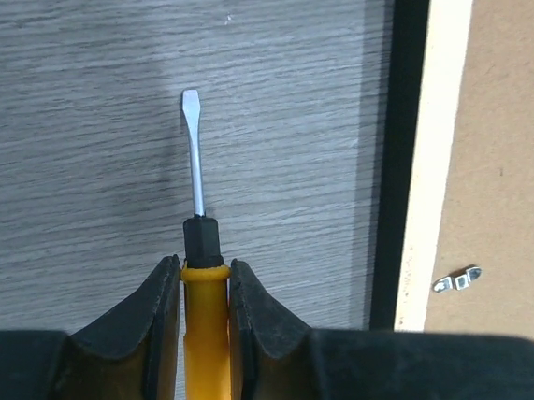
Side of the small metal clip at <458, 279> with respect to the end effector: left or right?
right
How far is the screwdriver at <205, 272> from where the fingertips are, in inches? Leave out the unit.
0.8
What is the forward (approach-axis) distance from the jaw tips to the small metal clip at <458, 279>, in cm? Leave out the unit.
1.6
